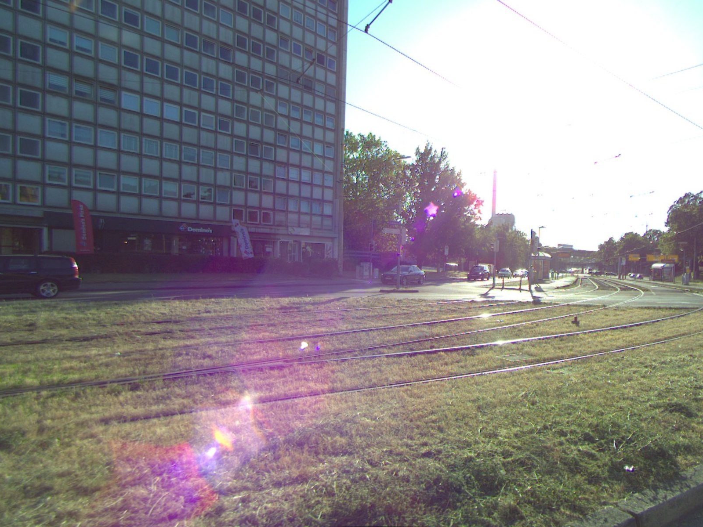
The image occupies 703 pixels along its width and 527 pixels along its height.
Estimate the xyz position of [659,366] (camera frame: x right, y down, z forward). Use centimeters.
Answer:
(436, 140, 582)

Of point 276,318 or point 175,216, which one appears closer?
point 276,318

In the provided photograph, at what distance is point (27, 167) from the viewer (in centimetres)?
2953

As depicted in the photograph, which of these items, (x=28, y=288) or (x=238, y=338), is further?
(x=28, y=288)

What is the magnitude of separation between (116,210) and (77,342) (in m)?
29.4

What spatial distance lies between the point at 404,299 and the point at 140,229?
87.6 feet

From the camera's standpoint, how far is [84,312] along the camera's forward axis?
32.2 ft

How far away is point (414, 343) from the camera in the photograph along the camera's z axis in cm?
760

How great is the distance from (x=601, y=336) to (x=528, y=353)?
3.04m

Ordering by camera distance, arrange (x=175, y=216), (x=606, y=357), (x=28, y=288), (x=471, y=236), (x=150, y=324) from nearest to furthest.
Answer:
(x=606, y=357) < (x=150, y=324) < (x=28, y=288) < (x=175, y=216) < (x=471, y=236)

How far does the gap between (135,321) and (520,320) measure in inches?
341

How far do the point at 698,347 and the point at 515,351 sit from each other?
3275 millimetres

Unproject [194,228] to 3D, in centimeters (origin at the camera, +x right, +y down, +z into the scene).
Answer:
(-1280, -278, 3660)

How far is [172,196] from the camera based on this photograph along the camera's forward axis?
3556cm

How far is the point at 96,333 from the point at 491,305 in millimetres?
10942

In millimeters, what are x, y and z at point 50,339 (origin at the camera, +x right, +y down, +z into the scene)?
(-4758, 1159, 7220)

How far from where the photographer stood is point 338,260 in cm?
3539

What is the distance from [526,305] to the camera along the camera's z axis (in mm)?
14836

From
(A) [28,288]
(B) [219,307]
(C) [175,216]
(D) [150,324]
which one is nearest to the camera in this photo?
(D) [150,324]

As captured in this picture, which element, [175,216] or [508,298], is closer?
[508,298]

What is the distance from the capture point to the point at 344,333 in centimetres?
841

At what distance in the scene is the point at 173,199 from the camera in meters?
35.6

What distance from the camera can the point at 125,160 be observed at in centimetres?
3326
